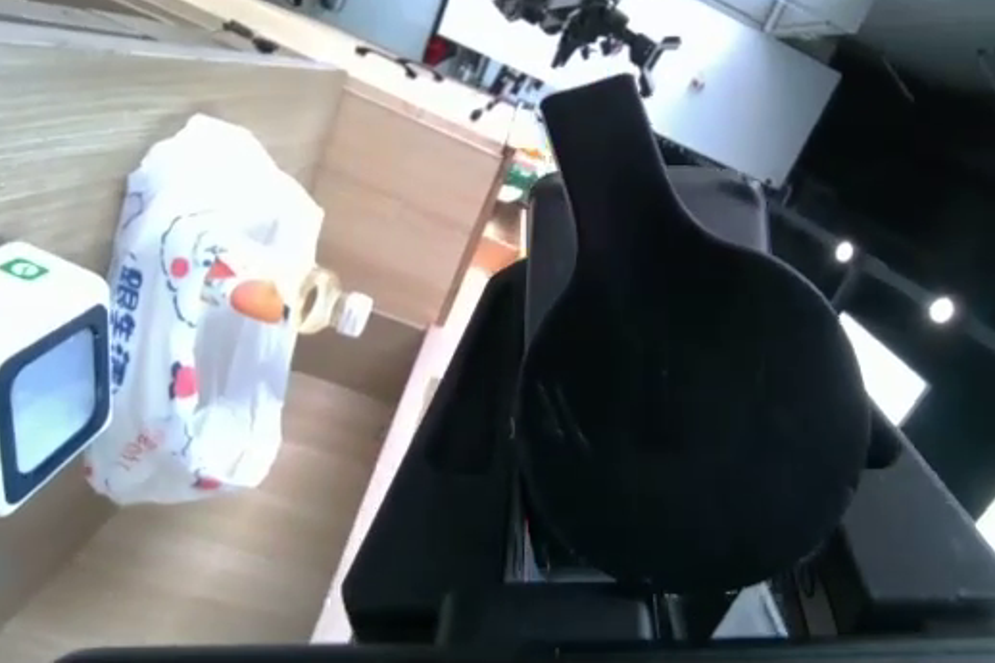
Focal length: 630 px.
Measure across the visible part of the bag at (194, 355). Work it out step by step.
True size ≈ 33.0 cm
Endpoints: (167, 502), (238, 128)
Size in pixels = √((238 - 167)² + (502 - 128)²) = 381 px
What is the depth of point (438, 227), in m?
0.962
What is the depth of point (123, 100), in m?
0.396
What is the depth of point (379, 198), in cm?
93.4
